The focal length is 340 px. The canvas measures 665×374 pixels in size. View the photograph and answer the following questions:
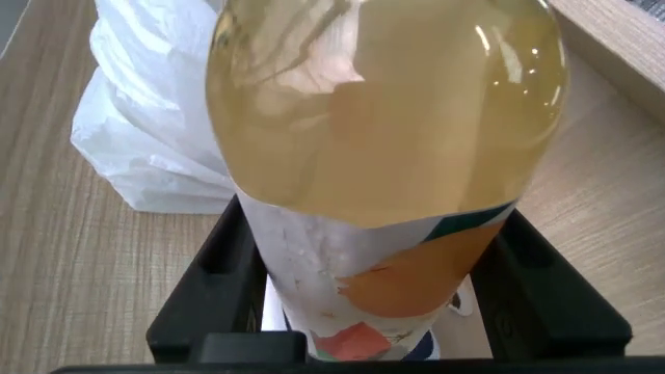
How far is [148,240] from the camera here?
7.88 inches

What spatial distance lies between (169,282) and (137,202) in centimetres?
5.4

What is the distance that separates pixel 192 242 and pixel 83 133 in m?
0.092

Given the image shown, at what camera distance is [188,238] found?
0.219 m

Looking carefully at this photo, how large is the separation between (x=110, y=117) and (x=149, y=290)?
10.7cm

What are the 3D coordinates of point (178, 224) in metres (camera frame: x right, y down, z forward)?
(-0.099, 0.026, 0.219)

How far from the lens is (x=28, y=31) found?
23.8 centimetres

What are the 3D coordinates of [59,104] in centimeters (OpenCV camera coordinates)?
(-17.4, -5.2, 21.6)

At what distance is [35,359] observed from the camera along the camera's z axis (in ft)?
0.468

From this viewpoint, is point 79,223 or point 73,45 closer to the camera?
point 79,223

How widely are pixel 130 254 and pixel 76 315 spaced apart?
0.039 meters

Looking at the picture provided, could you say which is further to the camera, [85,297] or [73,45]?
[73,45]

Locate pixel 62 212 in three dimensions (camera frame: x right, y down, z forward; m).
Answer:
(-0.144, 0.015, 0.181)

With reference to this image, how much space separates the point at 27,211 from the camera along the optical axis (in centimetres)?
17.1

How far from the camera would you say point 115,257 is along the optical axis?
18.4cm

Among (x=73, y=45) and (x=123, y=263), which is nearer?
(x=123, y=263)

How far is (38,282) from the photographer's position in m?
0.158

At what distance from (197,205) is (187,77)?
3.40 inches

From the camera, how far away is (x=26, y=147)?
0.623ft

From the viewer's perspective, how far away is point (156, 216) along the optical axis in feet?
0.697
